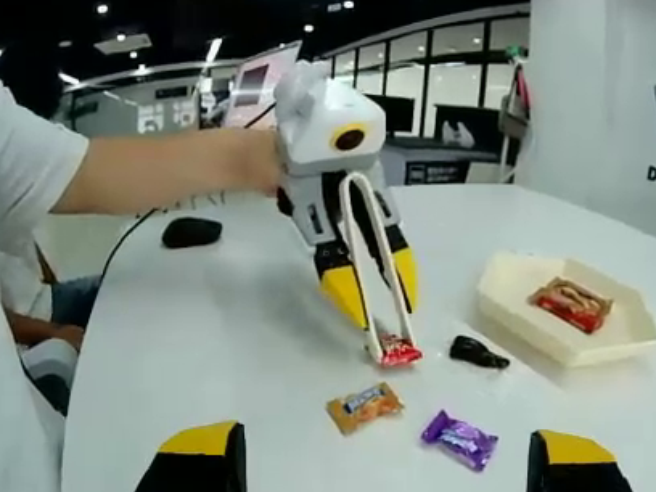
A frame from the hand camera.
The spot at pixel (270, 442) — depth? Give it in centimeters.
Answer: 17.8
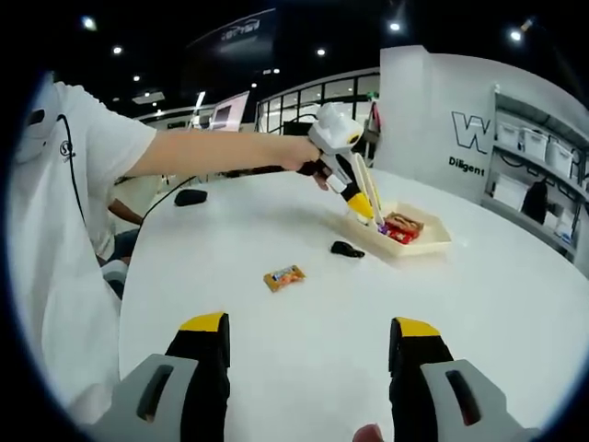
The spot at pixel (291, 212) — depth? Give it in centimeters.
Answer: 41.7
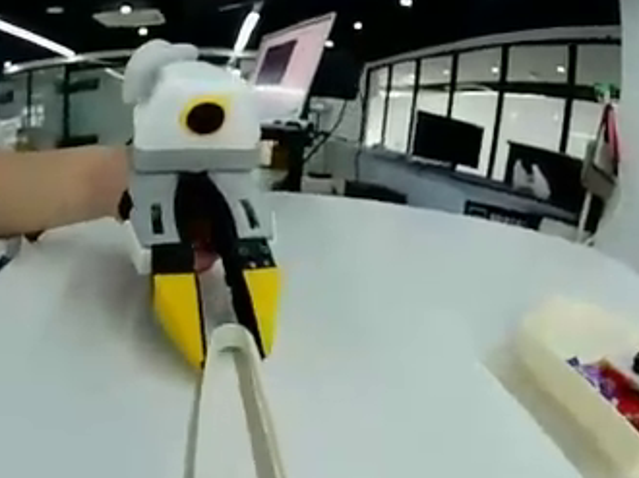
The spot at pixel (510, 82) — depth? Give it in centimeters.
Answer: 389.8
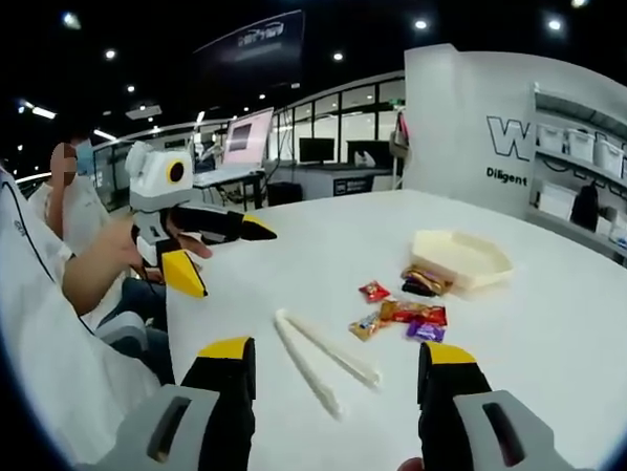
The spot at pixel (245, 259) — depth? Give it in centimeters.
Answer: 40.1
